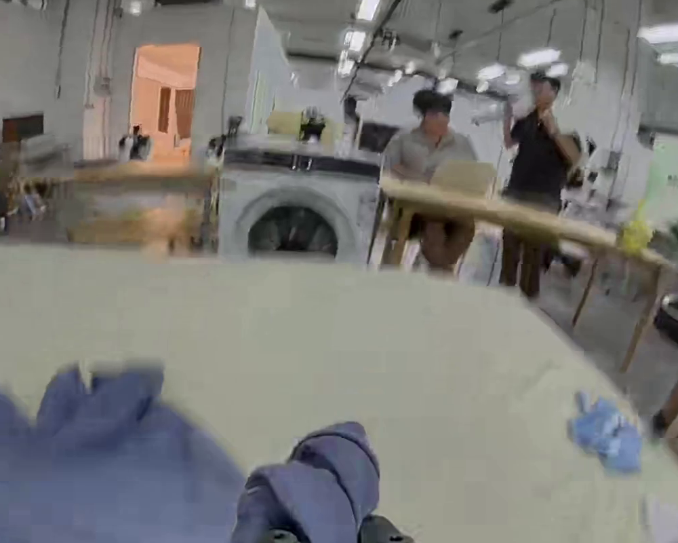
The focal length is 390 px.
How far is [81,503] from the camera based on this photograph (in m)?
0.243

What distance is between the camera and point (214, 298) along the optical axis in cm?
72.7

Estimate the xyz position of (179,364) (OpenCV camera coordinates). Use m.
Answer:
(-0.225, 0.124, 0.498)

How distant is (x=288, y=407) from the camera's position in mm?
447

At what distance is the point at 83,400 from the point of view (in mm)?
350

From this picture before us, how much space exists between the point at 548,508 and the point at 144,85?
700.4 cm

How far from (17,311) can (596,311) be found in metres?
3.714

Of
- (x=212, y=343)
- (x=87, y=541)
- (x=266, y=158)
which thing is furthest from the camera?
(x=266, y=158)

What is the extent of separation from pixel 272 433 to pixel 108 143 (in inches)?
265.65

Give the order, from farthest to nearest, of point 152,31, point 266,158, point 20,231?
point 152,31 → point 20,231 → point 266,158

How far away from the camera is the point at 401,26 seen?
22.070 ft

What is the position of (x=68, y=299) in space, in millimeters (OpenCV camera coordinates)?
(-534, 31, 643)

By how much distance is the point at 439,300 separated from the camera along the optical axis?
2.907 ft

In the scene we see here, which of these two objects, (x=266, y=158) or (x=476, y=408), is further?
(x=266, y=158)

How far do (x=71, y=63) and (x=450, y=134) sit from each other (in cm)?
572.6

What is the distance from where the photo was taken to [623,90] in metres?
4.795

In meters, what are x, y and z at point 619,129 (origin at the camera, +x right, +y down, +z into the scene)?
(4.424, -2.528, 4.978)

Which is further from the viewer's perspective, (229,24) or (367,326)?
(229,24)

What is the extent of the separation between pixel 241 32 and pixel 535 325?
6.237m

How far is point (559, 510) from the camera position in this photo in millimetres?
328

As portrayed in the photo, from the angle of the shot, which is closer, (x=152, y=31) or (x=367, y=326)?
(x=367, y=326)

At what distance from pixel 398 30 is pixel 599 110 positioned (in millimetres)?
3978

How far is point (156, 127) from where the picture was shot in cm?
574.0
